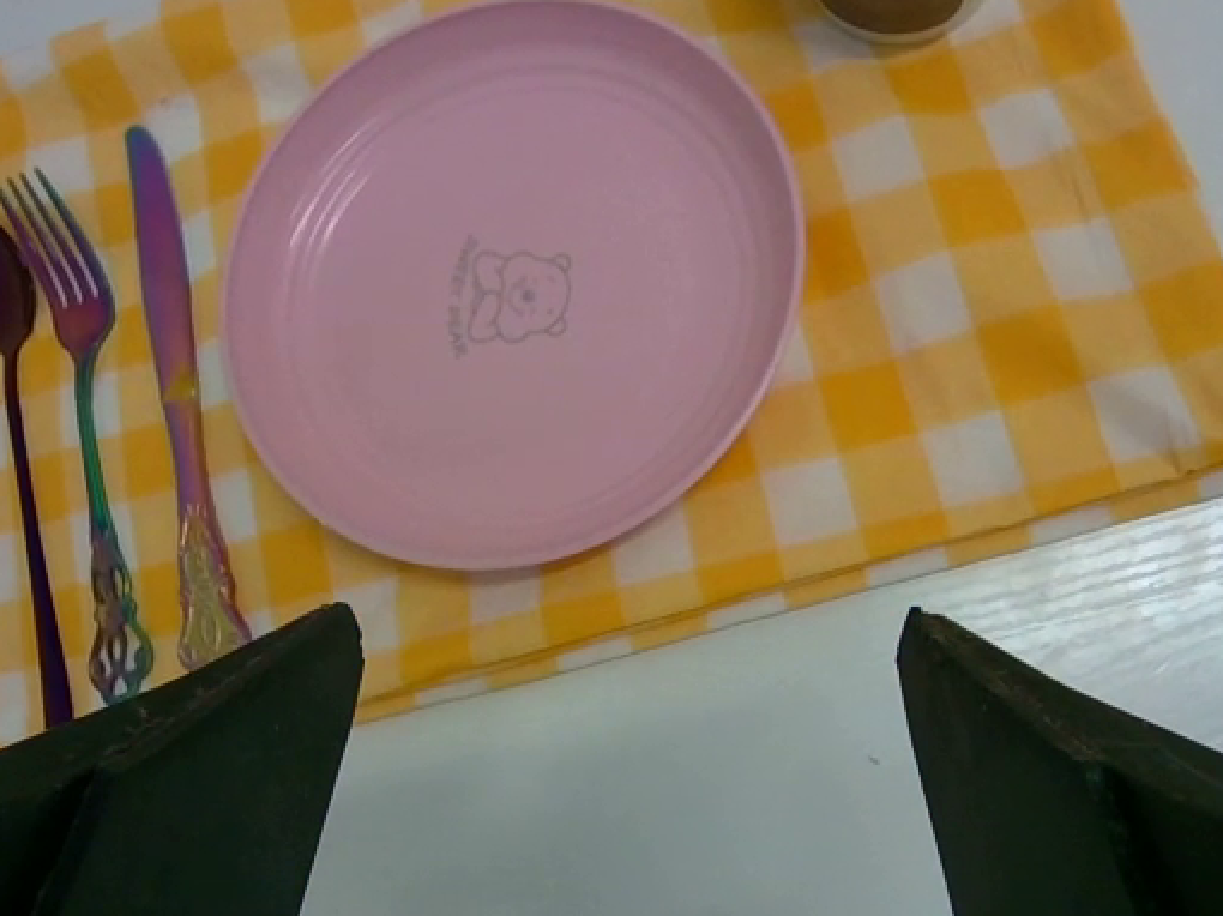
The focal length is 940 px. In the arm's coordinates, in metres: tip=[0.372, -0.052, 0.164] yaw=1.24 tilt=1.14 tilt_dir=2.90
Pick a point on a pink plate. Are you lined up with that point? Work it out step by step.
Pink plate: pixel (519, 257)
Going straight down, the gripper lands at: (744, 696)
Gap right in the picture ≈ -0.072 m
Gap up in the picture ≈ 0.153 m
Picture right, in the arm's axes = (cos(yaw), sin(yaw)) = (cos(1.24), sin(1.24)) = (0.325, 0.946)
Picture up, in the arm's axes = (-sin(yaw), cos(yaw)) = (-0.946, 0.325)
Move = gap right · picture right + gap up · picture up = -0.072 · (0.325, 0.946) + 0.153 · (-0.946, 0.325) = (-0.168, -0.018) m
New position = tip + move = (0.372, -0.052) + (-0.168, -0.018) = (0.204, -0.070) m
Distance to move = √((-0.168)² + (-0.018)²) = 0.169 m
Lined up (within 0.02 m)? 0.169 ≥ 0.02, so no
